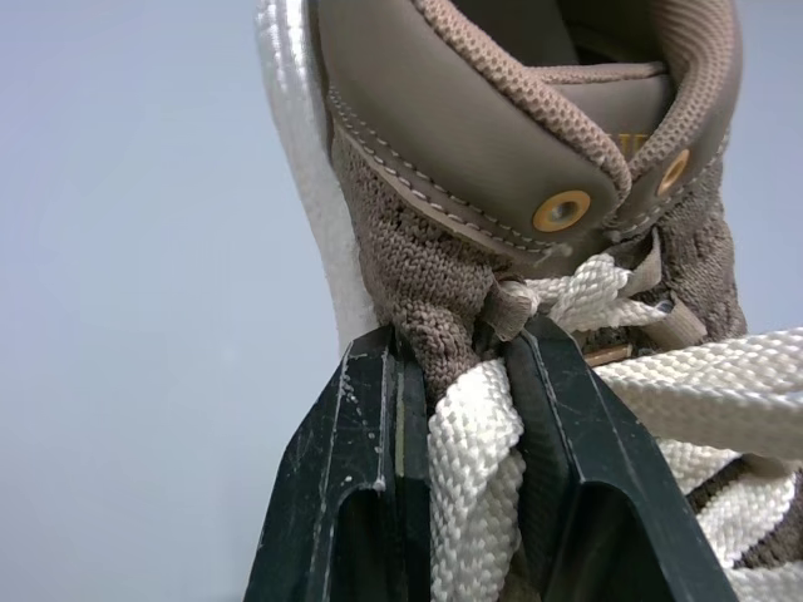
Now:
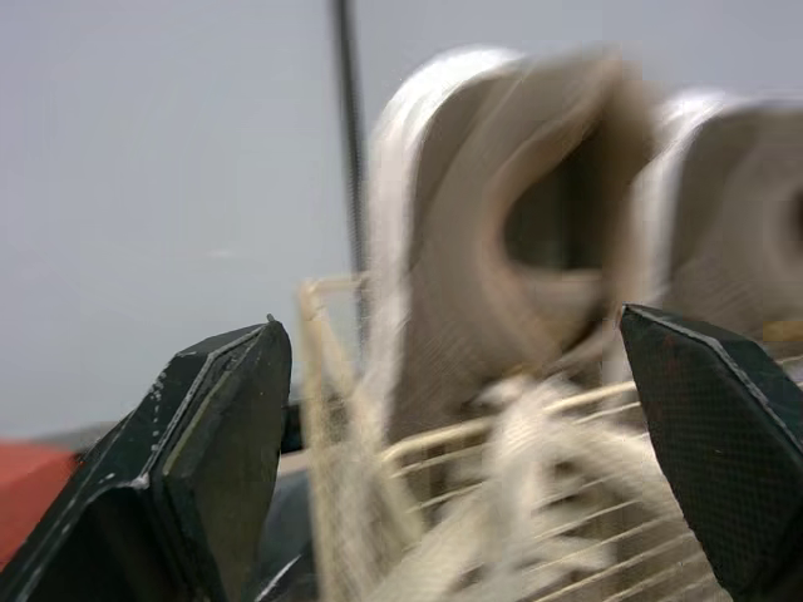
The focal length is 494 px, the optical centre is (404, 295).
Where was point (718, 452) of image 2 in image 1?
on the gripper
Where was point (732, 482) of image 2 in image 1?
on the gripper
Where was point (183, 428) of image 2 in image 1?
on the gripper
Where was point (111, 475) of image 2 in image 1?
on the gripper
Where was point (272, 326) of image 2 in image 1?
on the gripper
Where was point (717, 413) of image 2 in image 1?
on the gripper
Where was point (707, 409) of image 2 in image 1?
on the gripper
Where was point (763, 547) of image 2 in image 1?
on the gripper
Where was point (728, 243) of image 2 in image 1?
out of view
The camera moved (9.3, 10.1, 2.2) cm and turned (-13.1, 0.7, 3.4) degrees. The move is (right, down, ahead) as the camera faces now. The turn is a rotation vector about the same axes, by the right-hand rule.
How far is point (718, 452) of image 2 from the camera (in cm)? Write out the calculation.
Same point in image 1: it moves with the camera, so can't triangulate
Depth ≈ 7.0 cm
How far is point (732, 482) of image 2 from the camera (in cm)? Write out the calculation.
Same point in image 1: it moves with the camera, so can't triangulate
Depth ≈ 6.7 cm
